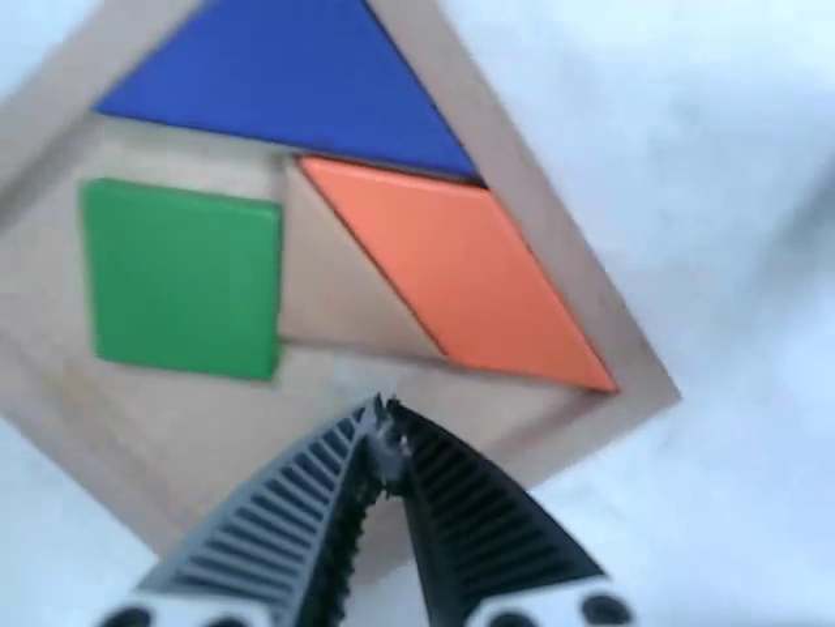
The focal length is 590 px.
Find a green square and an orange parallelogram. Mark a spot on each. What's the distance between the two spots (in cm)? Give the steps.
Green square: at (184, 280), depth ≈ 11.4 cm
Orange parallelogram: at (457, 274), depth ≈ 11.2 cm
Gap across the image ≈ 5.3 cm
Depth gap = 11.4 - 11.2 = 0.2 cm
Total distance = √(gap across the image² + depth gap²) = √(5.3² + 0.2²) = 5.3 cm
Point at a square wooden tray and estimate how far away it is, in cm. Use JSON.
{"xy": [574, 301], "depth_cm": 11.5}
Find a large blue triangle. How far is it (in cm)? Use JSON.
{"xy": [288, 72], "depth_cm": 9.9}
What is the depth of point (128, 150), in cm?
11.1
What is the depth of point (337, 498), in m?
0.096
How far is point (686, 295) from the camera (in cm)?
12.3
